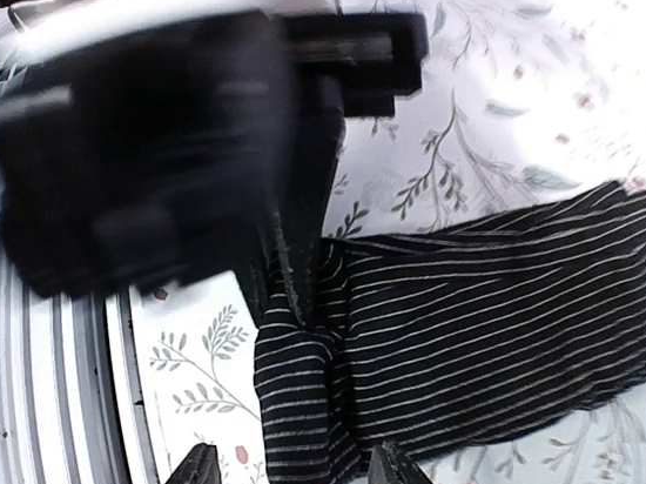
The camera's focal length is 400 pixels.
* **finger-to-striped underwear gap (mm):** 88
